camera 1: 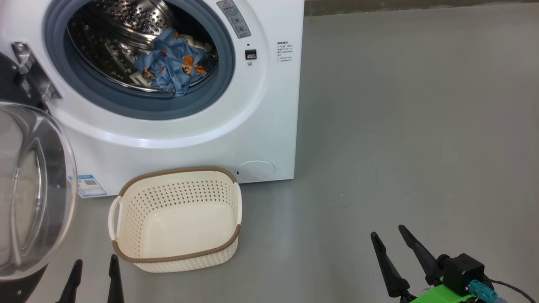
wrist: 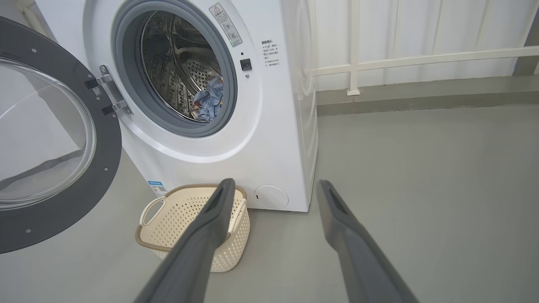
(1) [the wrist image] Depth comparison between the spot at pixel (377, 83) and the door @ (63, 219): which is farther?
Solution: the spot at pixel (377, 83)
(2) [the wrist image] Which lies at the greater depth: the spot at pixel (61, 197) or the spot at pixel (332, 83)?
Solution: the spot at pixel (332, 83)
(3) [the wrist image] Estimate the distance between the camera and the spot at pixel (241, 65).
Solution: 429 millimetres
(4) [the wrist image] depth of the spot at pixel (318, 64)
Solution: 1152 millimetres
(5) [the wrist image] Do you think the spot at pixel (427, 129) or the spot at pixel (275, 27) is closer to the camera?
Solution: the spot at pixel (275, 27)
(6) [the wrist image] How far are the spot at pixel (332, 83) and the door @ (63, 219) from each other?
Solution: 1257 millimetres
